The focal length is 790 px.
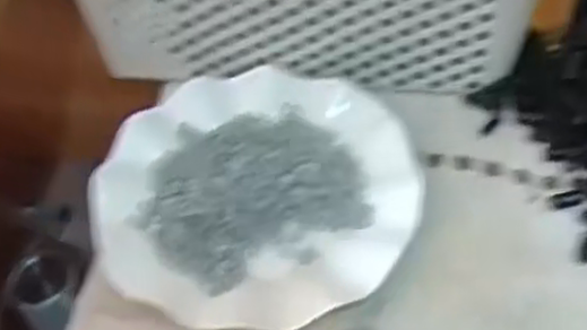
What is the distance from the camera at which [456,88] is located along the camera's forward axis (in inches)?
20.31

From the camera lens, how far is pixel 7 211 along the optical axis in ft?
3.299

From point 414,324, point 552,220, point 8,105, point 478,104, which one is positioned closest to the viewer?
point 414,324

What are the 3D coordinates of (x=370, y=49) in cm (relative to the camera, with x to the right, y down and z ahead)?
(4.8, -7.2, 49.9)

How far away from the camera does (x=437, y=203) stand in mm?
474

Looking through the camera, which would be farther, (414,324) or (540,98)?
(540,98)

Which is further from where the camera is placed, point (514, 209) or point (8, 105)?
point (8, 105)

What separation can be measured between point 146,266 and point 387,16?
20.1cm

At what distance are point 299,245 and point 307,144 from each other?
0.066m

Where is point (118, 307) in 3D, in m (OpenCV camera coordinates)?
(-0.095, 0.077, 0.423)

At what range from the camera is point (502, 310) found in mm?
427

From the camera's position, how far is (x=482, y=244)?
1.494ft

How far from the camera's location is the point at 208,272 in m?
0.435

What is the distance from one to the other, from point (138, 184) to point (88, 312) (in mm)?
86

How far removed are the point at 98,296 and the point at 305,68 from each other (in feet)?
0.643

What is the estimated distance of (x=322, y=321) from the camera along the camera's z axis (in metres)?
0.419

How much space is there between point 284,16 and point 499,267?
0.194m

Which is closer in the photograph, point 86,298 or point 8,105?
point 86,298

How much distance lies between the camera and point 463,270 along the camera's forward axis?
1.455ft

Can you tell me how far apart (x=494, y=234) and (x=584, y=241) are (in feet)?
0.157

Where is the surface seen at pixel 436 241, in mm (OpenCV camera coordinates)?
(81, 44, 456)

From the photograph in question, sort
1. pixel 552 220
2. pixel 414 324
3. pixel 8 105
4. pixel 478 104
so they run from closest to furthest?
1. pixel 414 324
2. pixel 552 220
3. pixel 478 104
4. pixel 8 105

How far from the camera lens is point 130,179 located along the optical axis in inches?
18.74
